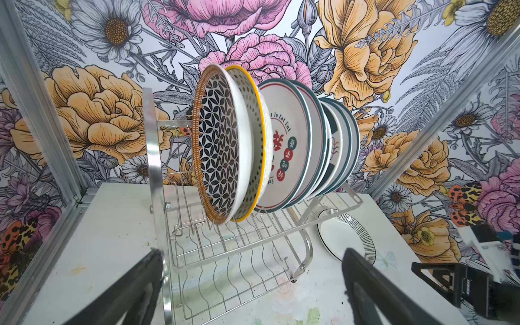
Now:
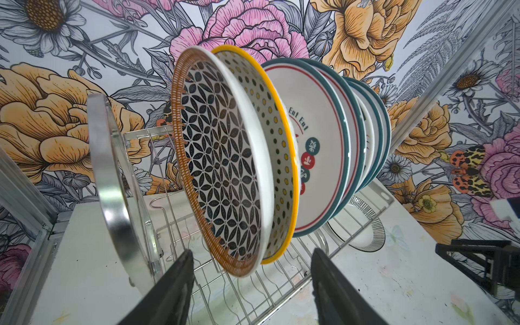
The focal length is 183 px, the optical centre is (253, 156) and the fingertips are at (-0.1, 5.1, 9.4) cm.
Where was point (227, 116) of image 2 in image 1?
[231, 113]
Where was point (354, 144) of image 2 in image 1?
[319, 141]
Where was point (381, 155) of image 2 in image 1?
[350, 160]
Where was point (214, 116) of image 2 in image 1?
[223, 113]
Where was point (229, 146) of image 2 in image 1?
[230, 135]
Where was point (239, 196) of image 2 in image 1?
[233, 174]
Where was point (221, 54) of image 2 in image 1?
[232, 71]
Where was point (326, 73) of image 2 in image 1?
[304, 89]
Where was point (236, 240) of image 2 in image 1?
[226, 206]
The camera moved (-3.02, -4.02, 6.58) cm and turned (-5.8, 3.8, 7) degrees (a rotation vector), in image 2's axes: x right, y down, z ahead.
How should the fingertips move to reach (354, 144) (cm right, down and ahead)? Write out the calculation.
Match in image 1: (319, 141)
Lens distortion: small
Without the rotation = (319, 141) rotated by (5.8, -3.8, -7) degrees = (303, 115)
Shift in x = 303 − 354 = -51 px
Pixels from centre = 303 − 253 = 50 px
Depth = (focal length × move right − pixels from centre × move ahead) / shift = (183 × (-3.02) − 50 × 6.58) / (-51) = (-552.66 − 329) / (-51) = -881.66 / (-51) = 17.3 cm
Right of the camera = (x − centre x) × depth / focal length = (354 − 253) × 17.3 / 183 = 9.5 cm
Down from the camera = (y − centre y) × depth / focal length = (144 − 156) × 17.3 / 183 = -1.1 cm
From the fingertips = (right, down, depth) − fingertips = (9.5, -1.1, 17.3) − (-0.1, 5.1, 9.4) = (9.6, -6.2, 7.9) cm
Between the fingers? no
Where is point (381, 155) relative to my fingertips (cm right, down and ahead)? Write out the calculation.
Match in image 1: (350, 160)
Lens distortion: small
Without the rotation = (350, 160) rotated by (5.8, -3.8, -7) degrees = (334, 131)
Shift in x = 334 − 381 = -47 px
Pixels from centre = 334 − 253 = 81 px
Depth = (focal length × move right − pixels from centre × move ahead) / shift = (183 × (-3.02) − 81 × 6.58) / (-47) = (-552.66 − 532.98) / (-47) = -1085.64 / (-47) = 23.1 cm
Right of the camera = (x − centre x) × depth / focal length = (381 − 253) × 23.1 / 183 = 16.2 cm
Down from the camera = (y − centre y) × depth / focal length = (155 − 156) × 23.1 / 183 = -0.1 cm
From the fingertips = (right, down, depth) − fingertips = (16.2, -0.1, 23.1) − (-0.1, 5.1, 9.4) = (16.3, -5.2, 13.7) cm
Between the fingers? no
